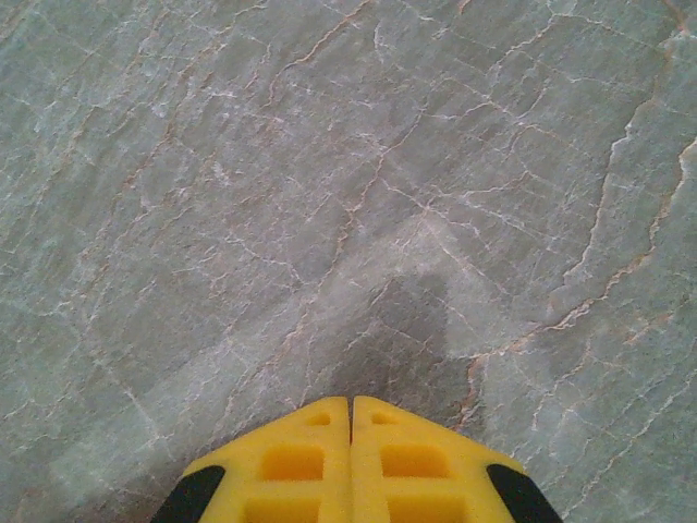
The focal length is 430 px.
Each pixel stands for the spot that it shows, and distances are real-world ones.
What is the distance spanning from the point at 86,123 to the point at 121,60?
0.030m

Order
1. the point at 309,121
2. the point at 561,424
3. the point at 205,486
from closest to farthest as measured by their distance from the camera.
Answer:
the point at 205,486, the point at 561,424, the point at 309,121

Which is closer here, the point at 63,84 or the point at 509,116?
the point at 509,116

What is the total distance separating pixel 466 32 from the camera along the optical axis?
0.522 feet

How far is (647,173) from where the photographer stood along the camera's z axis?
0.478ft

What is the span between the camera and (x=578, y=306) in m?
0.144

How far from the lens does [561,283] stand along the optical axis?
145 mm

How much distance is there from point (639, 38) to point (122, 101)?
0.199m

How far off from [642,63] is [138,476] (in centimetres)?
23.6

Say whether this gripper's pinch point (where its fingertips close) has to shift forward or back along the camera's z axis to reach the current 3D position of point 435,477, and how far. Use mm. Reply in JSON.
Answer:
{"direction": "back", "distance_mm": 21}

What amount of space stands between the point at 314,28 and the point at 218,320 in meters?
0.119

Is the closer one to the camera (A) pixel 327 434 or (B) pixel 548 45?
(A) pixel 327 434

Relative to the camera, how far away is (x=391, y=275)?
0.152 m

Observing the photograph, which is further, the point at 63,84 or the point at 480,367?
the point at 63,84

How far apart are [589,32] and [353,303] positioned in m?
0.131

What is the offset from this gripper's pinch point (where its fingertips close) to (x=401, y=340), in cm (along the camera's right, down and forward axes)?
(1.7, -0.6, 5.6)

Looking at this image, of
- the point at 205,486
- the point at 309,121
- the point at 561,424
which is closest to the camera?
the point at 205,486

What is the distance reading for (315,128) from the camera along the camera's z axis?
0.162 metres

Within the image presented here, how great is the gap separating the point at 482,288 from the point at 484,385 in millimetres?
33

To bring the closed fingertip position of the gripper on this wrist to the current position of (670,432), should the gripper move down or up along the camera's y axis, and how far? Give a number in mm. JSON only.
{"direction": "down", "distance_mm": 21}

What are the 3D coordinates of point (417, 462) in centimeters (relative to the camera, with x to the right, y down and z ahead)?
(1.1, 3.5, 7.2)

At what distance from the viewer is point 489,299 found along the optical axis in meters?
0.147

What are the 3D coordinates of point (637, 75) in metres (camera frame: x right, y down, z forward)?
(0.101, -0.065, 0.150)

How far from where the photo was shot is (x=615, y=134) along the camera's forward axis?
0.148 m

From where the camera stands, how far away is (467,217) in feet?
0.497

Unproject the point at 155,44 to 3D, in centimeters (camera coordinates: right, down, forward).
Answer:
(-8.2, -8.9, 17.5)

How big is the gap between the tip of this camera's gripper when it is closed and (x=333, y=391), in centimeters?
5.9
